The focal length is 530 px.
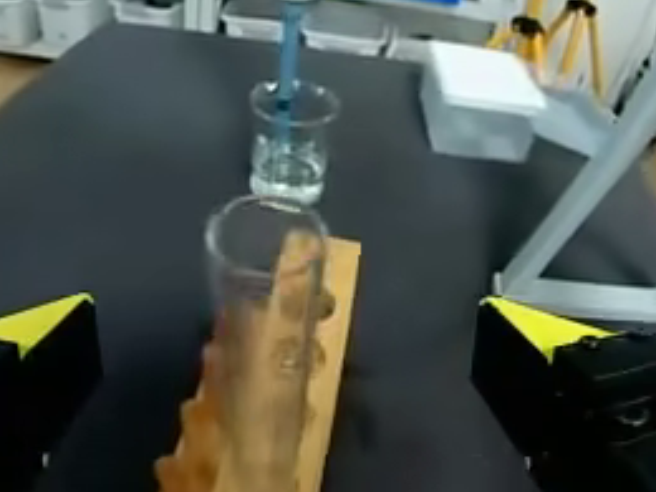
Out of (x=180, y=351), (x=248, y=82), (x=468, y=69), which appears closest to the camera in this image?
(x=180, y=351)

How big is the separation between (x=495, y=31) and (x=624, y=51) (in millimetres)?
717

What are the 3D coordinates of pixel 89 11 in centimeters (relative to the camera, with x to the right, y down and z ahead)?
(-95.1, -89.5, 180.6)

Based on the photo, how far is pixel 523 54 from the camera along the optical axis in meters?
1.623

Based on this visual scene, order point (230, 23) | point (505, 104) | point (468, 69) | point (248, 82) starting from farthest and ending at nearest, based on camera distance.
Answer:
point (230, 23) → point (248, 82) → point (468, 69) → point (505, 104)

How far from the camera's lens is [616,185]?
1.613 ft

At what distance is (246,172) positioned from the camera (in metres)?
0.441

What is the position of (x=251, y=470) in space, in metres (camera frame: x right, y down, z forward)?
(-0.020, 0.066, 0.144)

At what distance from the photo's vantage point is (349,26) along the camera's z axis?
72.89 inches

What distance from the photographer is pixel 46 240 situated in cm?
34.9

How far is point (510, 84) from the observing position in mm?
483

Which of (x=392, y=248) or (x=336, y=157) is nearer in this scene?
(x=392, y=248)

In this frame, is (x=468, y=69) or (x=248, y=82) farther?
(x=248, y=82)

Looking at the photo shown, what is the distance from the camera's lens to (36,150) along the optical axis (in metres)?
0.419

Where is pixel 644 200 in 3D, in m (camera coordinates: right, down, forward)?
(0.322, -0.028, 0.475)

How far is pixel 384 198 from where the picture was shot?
438 millimetres

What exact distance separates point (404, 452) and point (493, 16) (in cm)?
173.6

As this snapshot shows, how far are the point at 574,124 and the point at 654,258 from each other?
0.173 m

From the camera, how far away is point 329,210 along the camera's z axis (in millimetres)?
420

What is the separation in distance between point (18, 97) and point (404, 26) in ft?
6.322

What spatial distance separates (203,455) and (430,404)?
13.3 centimetres

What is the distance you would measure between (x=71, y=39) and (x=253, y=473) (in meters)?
2.206

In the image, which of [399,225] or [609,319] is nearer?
[609,319]
